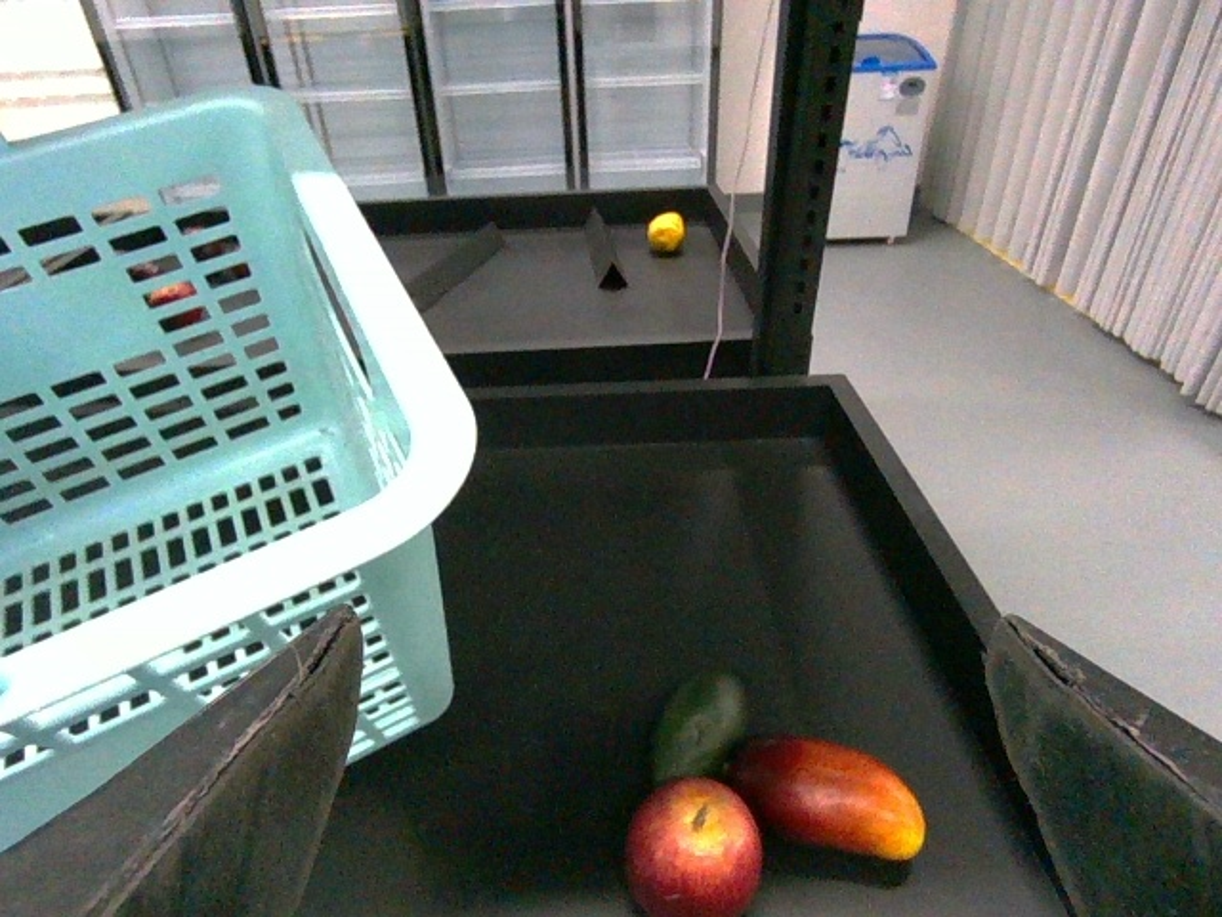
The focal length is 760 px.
the elongated red-orange fruit @ (816, 791) span across: 6 cm
max dimension of the elongated red-orange fruit @ (816, 791): 12 cm
which farther the teal basket @ (239, 428) vs the dark green fruit @ (701, 725): the dark green fruit
